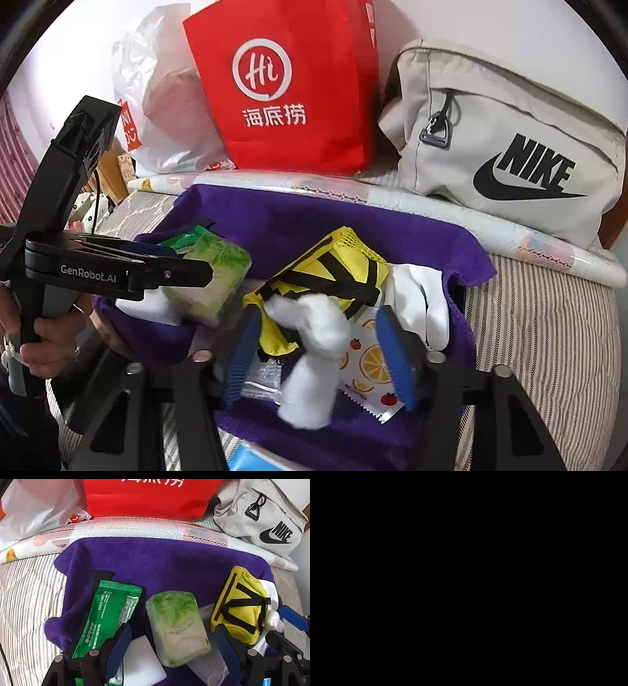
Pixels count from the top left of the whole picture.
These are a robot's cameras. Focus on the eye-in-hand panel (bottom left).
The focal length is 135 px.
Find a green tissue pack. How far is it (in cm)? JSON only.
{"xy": [178, 628], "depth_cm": 13.0}
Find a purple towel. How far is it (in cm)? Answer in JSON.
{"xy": [157, 564], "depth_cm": 18.1}
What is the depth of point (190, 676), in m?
0.137
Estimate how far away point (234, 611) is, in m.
0.158
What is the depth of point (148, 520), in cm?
18.4
